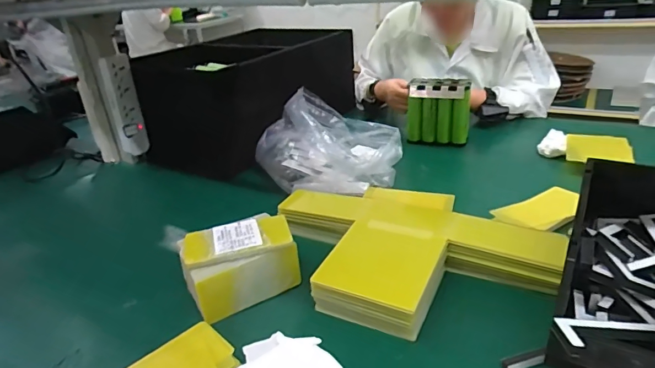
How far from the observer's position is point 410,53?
123.2 cm

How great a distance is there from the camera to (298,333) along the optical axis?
513 millimetres

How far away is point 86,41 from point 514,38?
1002mm

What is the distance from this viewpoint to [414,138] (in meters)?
1.01

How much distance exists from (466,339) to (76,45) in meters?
0.91

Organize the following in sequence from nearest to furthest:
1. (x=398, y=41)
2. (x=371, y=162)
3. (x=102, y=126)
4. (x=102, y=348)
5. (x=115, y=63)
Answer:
1. (x=102, y=348)
2. (x=371, y=162)
3. (x=115, y=63)
4. (x=102, y=126)
5. (x=398, y=41)

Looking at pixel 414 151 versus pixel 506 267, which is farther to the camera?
pixel 414 151

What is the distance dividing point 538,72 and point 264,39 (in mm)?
766

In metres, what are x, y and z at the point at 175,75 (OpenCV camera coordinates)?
(-0.358, -0.254, 1.009)

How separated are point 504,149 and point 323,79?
0.48m

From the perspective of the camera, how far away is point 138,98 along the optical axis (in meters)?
0.95

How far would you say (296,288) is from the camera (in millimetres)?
592

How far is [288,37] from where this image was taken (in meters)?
1.33

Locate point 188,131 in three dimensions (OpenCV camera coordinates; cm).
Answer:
(-35.2, -13.2, 108.7)

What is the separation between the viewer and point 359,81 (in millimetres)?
1280

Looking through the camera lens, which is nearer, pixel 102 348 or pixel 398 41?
pixel 102 348

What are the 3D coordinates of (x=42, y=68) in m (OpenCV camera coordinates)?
(-1.242, -0.506, 1.875)

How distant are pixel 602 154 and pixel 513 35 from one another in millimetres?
420

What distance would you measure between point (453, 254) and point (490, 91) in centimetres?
64.0

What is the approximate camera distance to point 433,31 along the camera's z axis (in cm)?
111.3

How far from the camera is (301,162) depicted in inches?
34.26

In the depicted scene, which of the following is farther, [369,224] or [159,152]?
[159,152]

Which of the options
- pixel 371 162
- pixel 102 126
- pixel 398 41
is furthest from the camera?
pixel 398 41
